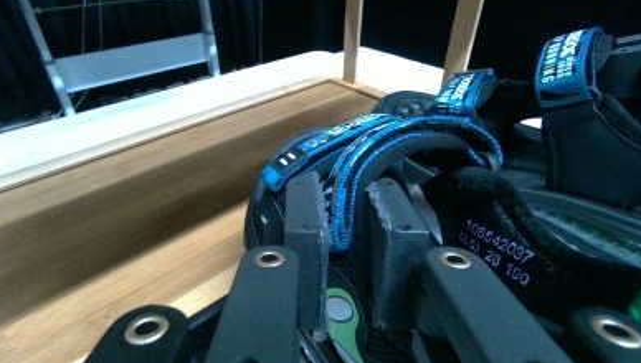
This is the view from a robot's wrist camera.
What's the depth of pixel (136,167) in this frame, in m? About 0.299 m from the camera.
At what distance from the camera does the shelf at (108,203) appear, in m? Its depth is about 0.260 m.
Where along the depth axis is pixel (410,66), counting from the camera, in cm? That's 53.1 cm.
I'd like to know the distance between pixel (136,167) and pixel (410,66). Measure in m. They're about 0.404 m apart.
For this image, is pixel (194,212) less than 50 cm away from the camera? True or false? true
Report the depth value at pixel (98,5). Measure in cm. Depth: 171.8 cm.
